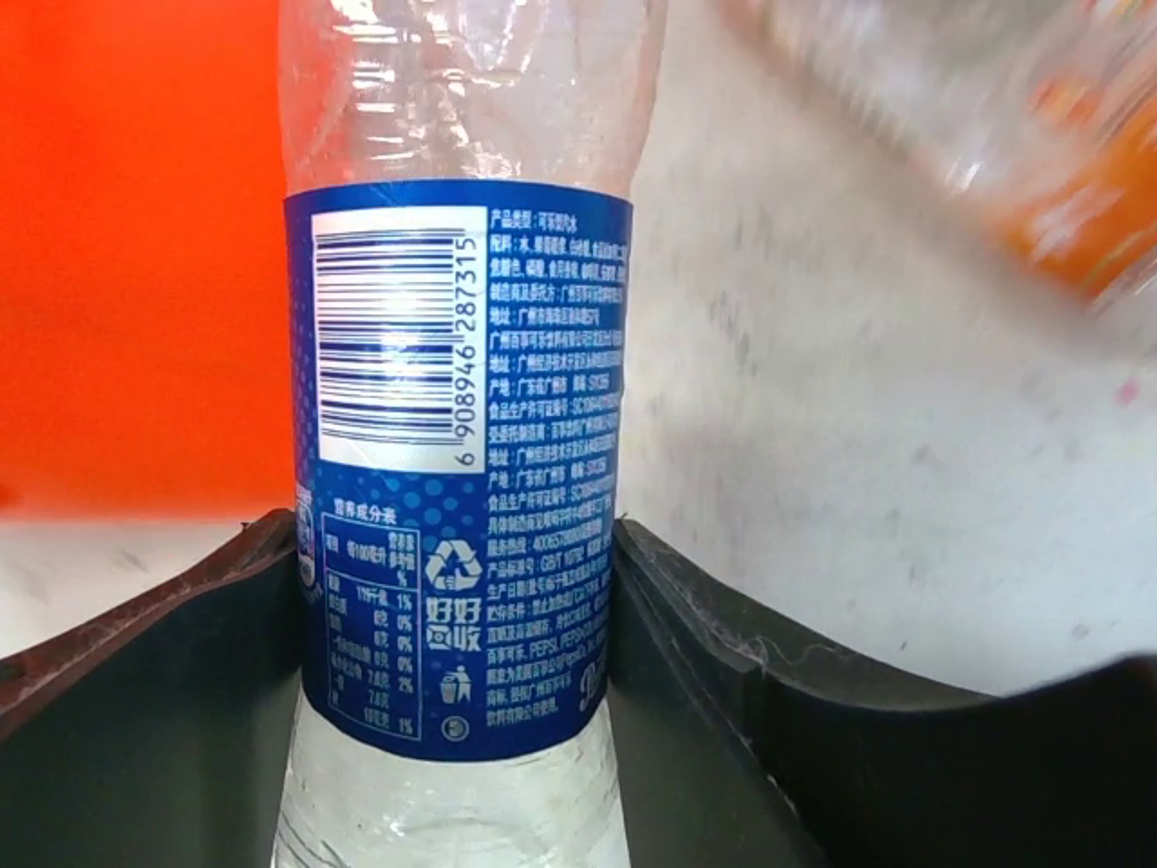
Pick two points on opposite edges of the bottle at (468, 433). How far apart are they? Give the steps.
Actual size ≈ 4.4 cm
Edges: (295, 432), (615, 435)
Size in the image = √((615 − 295)² + (435 − 432)²) = 320 px
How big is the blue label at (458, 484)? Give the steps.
Actual size ≈ 7.4 cm
Edges: (458, 181), (458, 760)
Size in the image = 760 − 181 = 579 px
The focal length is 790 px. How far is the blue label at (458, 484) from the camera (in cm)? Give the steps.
Distance from the camera = focal length × actual size ÷ size in the image = 790 × 7.4 ÷ 579 = 10.1 cm
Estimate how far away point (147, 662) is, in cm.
7.7
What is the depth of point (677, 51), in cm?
28.2
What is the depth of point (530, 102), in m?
0.095
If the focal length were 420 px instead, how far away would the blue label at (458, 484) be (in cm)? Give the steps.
Distance from the camera = focal length × actual size ÷ size in the image = 420 × 7.4 ÷ 579 = 5.4 cm
